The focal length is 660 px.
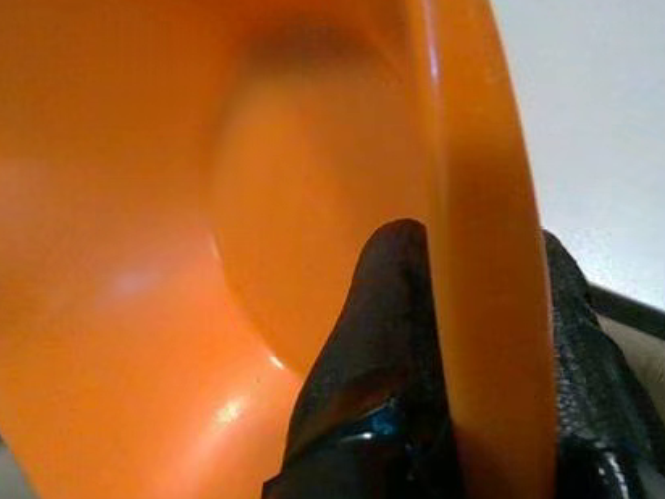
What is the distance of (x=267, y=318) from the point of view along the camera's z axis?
173 mm

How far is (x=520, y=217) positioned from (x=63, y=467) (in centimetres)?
16.6

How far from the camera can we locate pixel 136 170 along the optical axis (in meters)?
0.18

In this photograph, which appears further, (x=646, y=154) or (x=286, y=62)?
(x=646, y=154)

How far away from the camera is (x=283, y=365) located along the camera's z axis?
6.81 inches

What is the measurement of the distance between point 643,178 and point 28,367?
0.28 m

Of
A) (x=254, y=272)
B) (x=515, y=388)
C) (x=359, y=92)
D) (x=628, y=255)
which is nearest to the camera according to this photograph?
(x=515, y=388)

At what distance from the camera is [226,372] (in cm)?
18.0

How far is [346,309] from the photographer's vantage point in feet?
0.25

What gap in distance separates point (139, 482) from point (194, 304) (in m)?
0.05

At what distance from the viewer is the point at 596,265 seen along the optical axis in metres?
0.28

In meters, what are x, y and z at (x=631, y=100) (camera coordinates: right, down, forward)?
(0.174, -0.086, 0.359)

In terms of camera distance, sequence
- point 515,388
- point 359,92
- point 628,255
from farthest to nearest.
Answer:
1. point 628,255
2. point 359,92
3. point 515,388

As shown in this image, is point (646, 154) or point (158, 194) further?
point (646, 154)

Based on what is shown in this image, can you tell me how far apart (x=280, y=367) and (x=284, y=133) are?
2.43 inches

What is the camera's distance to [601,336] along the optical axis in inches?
2.59

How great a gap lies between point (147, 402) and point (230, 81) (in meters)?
0.09

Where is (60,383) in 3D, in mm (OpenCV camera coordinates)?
(-74, 36, 193)

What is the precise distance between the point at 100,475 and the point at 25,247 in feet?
0.21

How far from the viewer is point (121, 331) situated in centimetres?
19.1

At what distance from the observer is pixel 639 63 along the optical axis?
0.39 metres

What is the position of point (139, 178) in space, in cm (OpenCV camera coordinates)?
(-5.1, -1.9, 18.2)

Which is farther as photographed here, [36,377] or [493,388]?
[36,377]
